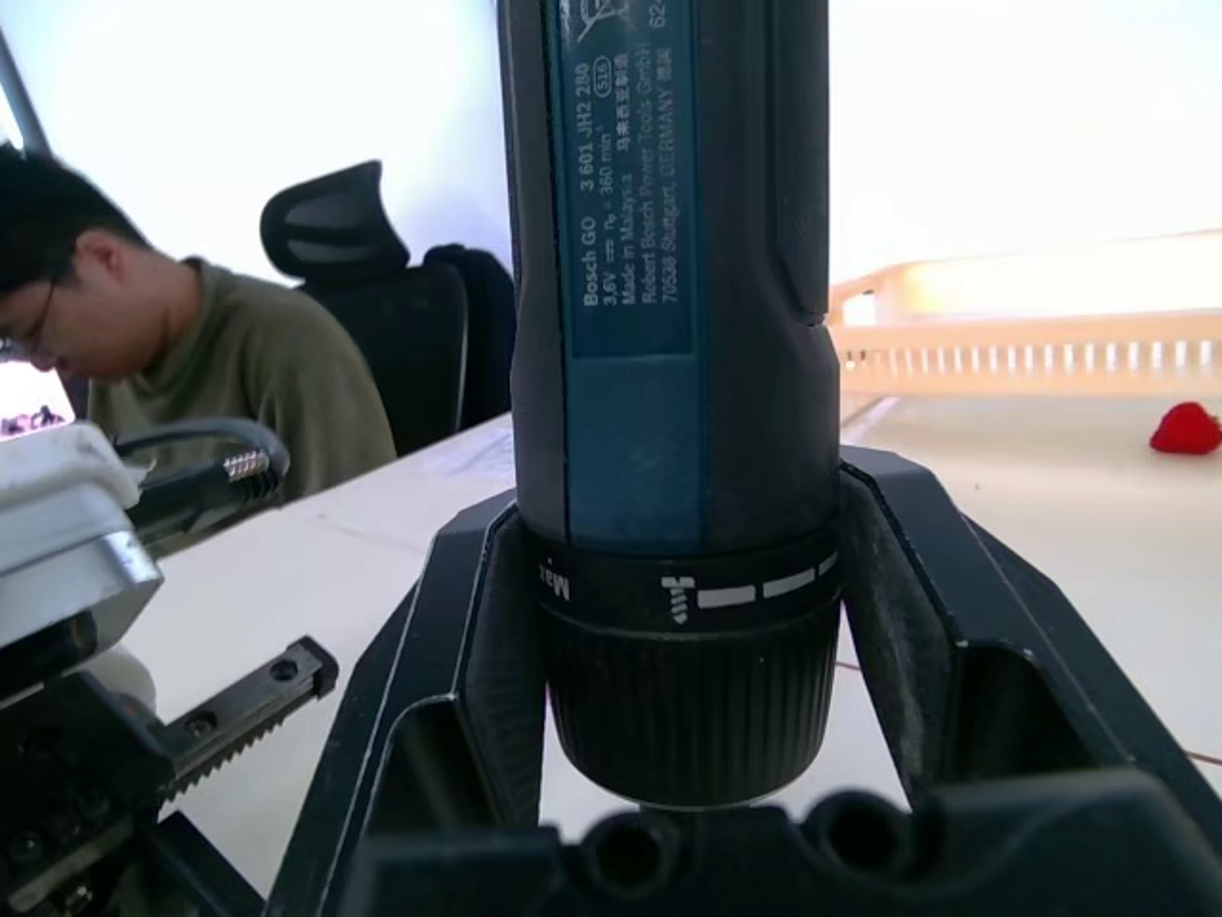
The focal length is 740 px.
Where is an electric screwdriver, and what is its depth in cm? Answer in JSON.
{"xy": [676, 390], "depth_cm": 7.2}
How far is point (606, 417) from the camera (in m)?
0.07
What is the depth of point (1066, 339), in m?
0.45
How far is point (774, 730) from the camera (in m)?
0.09
